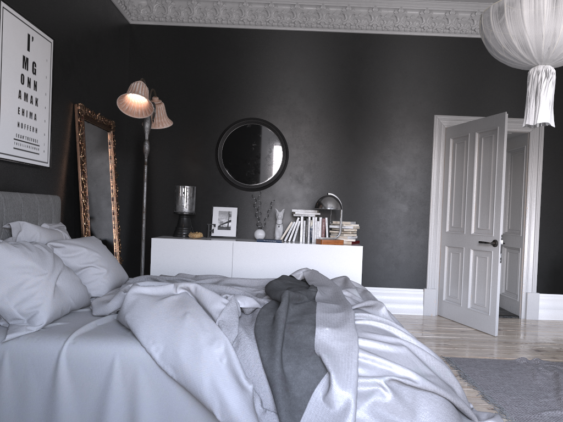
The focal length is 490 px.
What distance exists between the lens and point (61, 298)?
105 inches

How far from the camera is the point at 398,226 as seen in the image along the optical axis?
6.18 m

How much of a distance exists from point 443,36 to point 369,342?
5.03 m

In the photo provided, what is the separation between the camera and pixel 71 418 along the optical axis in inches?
91.5

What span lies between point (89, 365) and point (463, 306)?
4.55m

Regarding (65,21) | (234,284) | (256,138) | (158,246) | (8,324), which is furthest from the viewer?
(256,138)

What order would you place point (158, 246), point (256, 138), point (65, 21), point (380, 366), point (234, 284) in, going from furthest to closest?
point (256, 138), point (158, 246), point (65, 21), point (234, 284), point (380, 366)

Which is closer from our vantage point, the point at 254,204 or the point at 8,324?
the point at 8,324

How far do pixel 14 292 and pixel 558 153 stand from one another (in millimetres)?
6223

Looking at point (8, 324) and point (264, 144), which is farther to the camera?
point (264, 144)

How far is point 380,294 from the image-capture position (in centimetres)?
617

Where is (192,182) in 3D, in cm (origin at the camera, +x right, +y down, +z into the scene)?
(-112, -48, 616)

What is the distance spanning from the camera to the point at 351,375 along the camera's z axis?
7.07ft

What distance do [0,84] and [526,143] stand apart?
5.83 meters

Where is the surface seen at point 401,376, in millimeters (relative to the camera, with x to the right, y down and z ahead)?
(547, 708, 2220)

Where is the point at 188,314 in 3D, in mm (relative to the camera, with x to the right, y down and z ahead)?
(-467, 471, 2459)

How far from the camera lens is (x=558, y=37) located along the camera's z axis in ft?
9.52

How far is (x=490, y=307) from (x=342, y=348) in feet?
11.7

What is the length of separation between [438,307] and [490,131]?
2.26m

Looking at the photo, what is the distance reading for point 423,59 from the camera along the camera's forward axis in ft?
20.1

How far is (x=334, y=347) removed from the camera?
89.9 inches

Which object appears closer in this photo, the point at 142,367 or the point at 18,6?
the point at 142,367

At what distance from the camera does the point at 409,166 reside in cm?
616
